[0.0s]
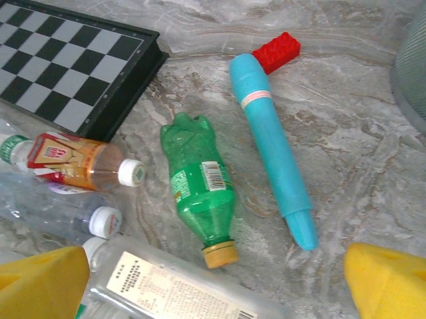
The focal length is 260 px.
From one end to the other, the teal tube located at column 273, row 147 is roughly 233 millimeters.
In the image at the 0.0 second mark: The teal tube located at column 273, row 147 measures 31 millimeters across.
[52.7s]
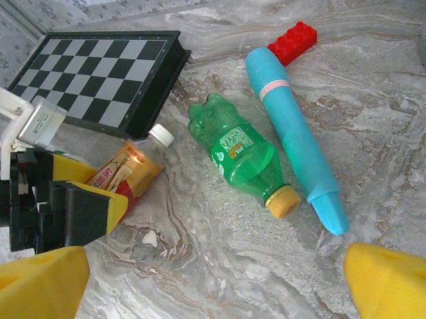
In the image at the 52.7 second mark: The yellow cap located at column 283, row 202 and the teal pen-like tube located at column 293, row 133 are 78 millimeters apart.
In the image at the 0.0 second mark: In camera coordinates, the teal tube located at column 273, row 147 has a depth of 273 millimeters.
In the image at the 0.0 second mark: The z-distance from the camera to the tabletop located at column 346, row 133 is 298 millimeters.
